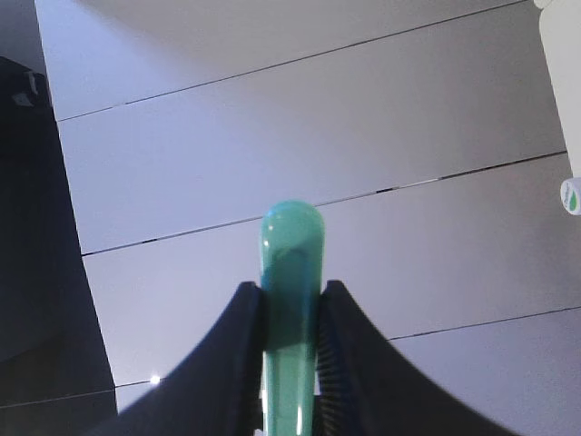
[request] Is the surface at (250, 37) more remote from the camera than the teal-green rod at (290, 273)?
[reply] Yes.
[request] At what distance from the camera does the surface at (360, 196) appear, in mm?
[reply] 1143
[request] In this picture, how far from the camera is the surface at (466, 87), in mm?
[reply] 1099
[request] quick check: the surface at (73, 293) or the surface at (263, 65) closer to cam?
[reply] surface at (263, 65)
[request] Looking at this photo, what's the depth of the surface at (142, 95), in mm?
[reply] 1237
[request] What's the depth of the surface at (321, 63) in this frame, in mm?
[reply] 1155
